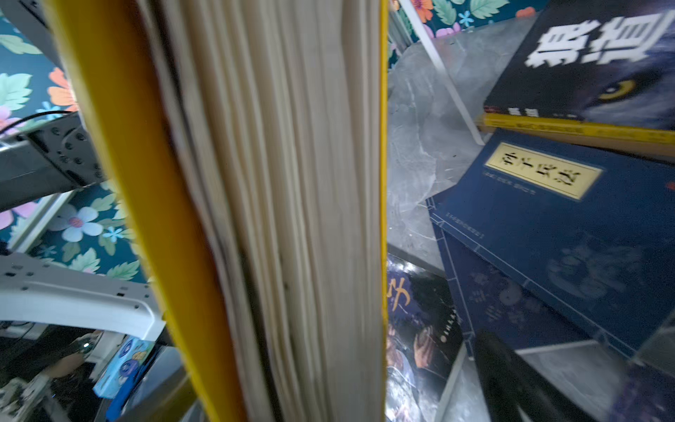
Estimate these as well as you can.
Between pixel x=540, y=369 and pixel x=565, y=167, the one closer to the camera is pixel x=540, y=369.
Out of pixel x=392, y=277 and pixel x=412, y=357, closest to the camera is pixel x=412, y=357.
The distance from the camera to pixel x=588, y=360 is 17.2cm.
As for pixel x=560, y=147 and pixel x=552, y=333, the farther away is pixel x=560, y=147.
